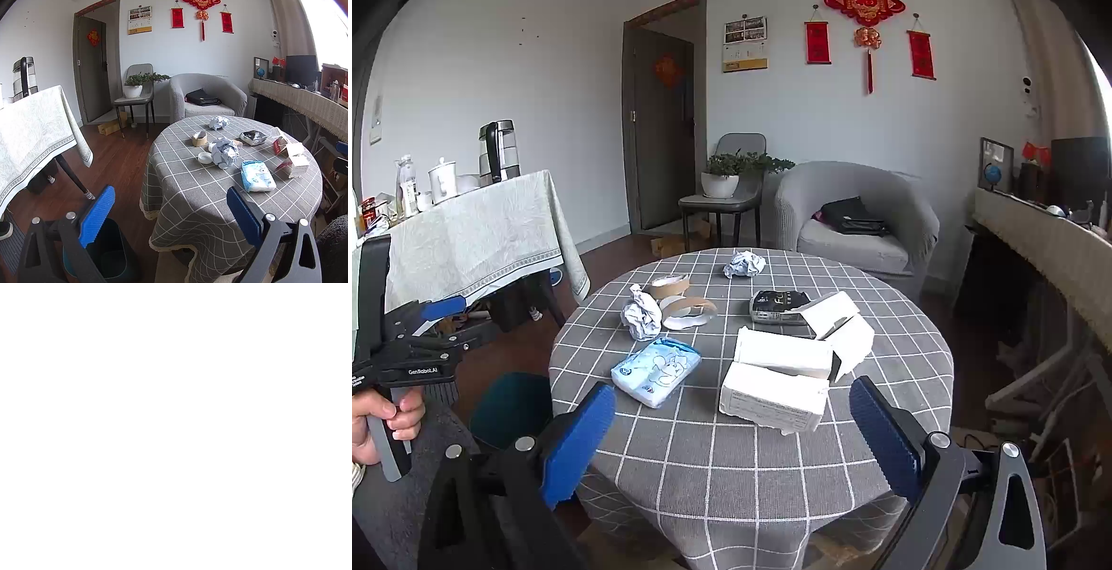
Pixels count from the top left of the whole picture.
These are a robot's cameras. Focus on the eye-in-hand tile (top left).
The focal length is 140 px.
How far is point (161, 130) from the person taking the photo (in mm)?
1706

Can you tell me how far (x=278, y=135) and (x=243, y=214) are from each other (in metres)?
0.31

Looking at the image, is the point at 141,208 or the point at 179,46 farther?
the point at 179,46

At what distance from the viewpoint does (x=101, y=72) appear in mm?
2274

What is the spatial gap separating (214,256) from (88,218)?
250mm

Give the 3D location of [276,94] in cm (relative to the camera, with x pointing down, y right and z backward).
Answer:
(-46.3, 99.0, -103.7)

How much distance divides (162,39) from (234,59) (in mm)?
934

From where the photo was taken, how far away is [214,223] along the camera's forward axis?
0.18 meters

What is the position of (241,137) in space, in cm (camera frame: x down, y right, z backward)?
(-1.3, 18.8, -36.4)

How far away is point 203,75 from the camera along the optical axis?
155.3 cm

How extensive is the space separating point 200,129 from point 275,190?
28.6cm

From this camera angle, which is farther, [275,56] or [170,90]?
[275,56]

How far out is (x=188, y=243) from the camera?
30.2 centimetres

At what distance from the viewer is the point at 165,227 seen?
0.23 meters

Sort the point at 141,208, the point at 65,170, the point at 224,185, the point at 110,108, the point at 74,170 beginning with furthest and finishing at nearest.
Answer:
the point at 110,108 > the point at 74,170 > the point at 65,170 > the point at 141,208 > the point at 224,185

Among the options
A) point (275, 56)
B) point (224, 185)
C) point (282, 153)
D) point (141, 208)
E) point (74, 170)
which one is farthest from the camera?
point (275, 56)

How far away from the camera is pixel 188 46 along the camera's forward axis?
1.45 meters

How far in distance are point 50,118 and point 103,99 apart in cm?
241.7

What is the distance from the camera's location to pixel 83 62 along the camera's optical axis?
177.2 centimetres

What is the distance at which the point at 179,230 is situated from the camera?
8.72 inches

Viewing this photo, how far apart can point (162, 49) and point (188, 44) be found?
0.32m

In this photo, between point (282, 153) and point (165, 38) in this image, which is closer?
point (282, 153)

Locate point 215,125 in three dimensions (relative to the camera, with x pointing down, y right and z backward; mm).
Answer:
(-50, 125, -413)
